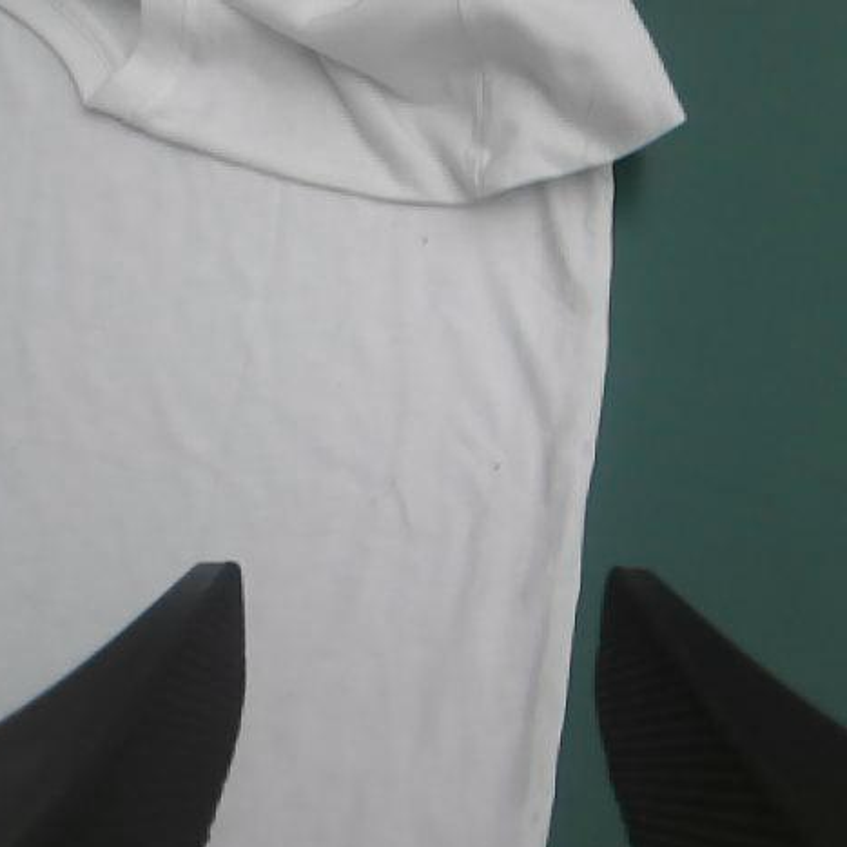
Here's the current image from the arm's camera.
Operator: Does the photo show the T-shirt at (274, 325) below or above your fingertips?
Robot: Above.
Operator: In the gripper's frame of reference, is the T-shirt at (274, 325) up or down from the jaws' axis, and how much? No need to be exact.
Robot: Down: 4 cm.
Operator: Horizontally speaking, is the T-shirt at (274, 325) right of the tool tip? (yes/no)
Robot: No.
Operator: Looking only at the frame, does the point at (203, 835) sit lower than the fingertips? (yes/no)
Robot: Yes.
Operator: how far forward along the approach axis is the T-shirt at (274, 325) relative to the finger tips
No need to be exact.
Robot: 27 cm.
